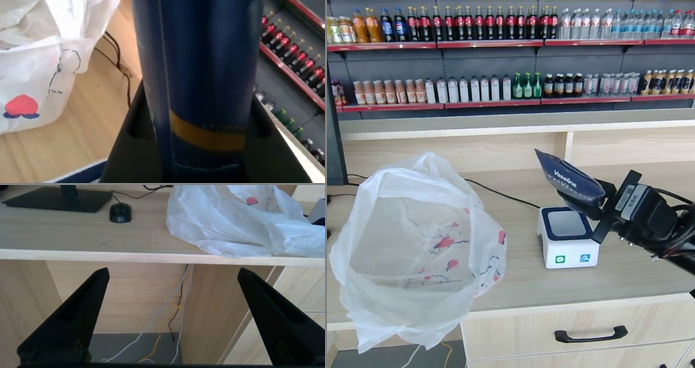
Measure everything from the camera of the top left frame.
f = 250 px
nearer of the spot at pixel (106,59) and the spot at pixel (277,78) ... spot at pixel (106,59)
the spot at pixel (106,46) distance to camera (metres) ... 0.6
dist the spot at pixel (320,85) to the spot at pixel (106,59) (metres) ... 1.6
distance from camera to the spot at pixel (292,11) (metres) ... 1.7
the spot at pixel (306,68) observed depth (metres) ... 1.7
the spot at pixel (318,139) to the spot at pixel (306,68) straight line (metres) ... 0.5
